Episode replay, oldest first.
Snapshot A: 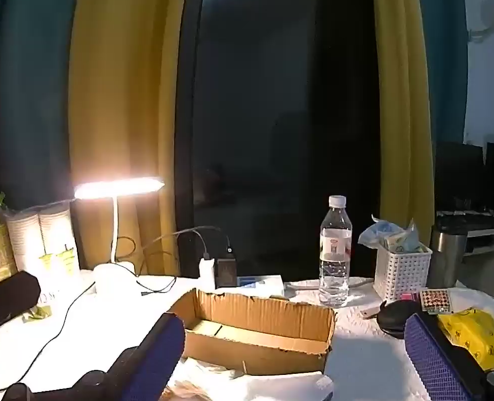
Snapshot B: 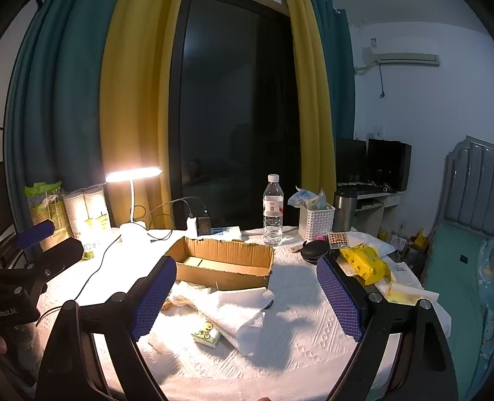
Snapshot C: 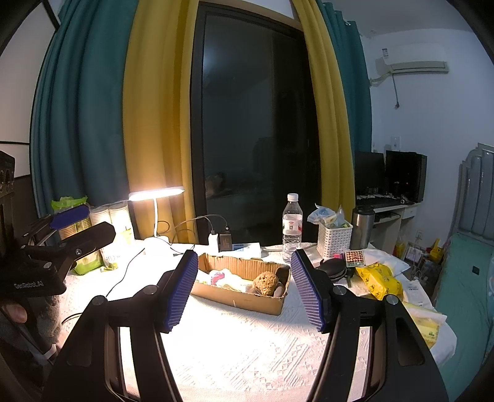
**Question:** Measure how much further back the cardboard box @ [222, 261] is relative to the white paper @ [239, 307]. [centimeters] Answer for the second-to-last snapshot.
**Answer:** 20.8 centimetres

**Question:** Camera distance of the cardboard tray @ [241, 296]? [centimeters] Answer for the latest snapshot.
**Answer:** 38.4 centimetres

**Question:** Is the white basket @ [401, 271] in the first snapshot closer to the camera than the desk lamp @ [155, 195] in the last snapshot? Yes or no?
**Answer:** no

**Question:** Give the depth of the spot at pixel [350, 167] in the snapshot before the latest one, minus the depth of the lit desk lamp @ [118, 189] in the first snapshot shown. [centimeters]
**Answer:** 108.9 centimetres

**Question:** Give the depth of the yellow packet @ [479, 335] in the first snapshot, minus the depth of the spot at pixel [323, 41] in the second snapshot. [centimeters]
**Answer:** -82.4 centimetres

